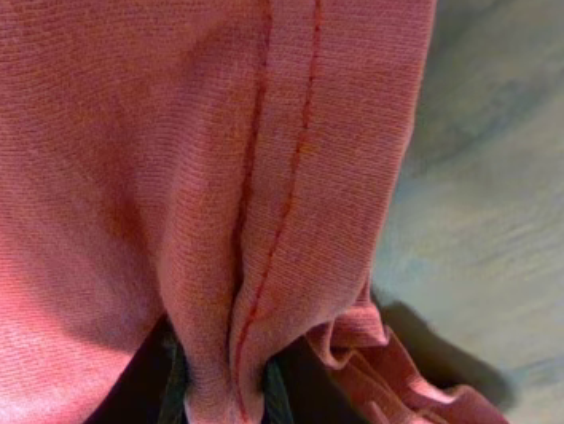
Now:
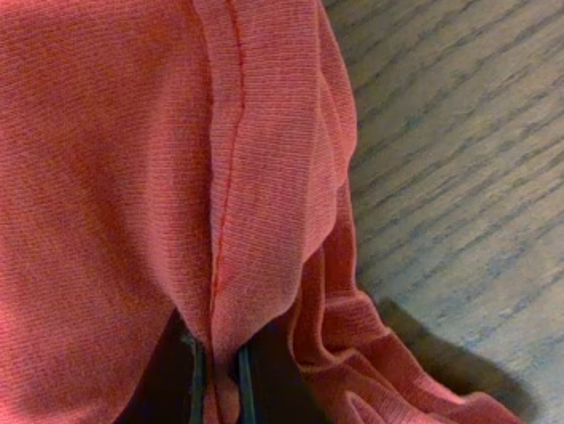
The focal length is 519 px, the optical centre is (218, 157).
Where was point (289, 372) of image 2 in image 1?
on the gripper
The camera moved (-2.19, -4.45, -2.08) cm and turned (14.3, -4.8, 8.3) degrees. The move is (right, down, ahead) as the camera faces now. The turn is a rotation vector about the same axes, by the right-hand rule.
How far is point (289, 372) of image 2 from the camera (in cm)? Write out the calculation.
Same point in image 1: it moves with the camera, so can't triangulate
Estimated depth ≈ 6.8 cm
